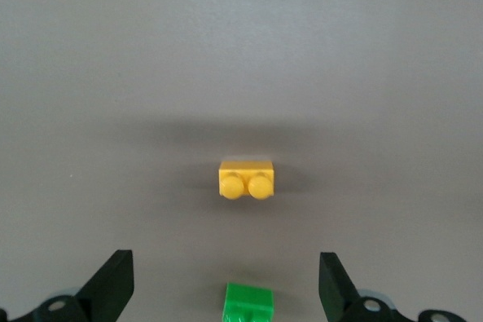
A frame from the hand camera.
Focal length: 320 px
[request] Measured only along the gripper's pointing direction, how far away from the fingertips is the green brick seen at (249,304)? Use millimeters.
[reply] around 218 mm
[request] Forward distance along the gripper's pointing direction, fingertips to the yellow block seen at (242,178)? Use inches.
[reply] around 7.6 in
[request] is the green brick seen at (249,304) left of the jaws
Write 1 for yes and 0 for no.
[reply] 0
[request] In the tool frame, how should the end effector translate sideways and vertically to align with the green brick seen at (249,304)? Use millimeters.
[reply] 12 mm to the right, then 167 mm down
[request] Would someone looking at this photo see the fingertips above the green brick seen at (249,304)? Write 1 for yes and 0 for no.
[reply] 1
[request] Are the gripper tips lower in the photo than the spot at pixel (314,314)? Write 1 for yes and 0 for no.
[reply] 0
